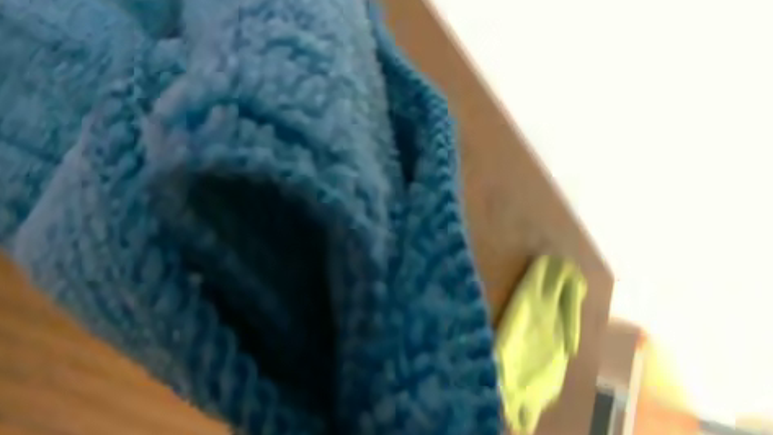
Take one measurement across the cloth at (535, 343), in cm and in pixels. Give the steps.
Physical size: about 18.1 cm
Endpoints: (507, 417), (568, 261)
Size in pixels = sqrt((568 - 507)^2 + (417 - 261)^2) = 168 px
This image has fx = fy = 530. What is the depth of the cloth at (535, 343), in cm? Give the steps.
Depth = focal length * physical size / size in pixels = 530 * 18.1 / 168 = 57.1 cm
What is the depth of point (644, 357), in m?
1.186
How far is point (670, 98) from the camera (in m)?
0.483
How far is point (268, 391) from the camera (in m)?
0.068
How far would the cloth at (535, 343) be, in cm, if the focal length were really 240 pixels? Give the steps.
Depth = focal length * physical size / size in pixels = 240 * 18.1 / 168 = 25.9 cm
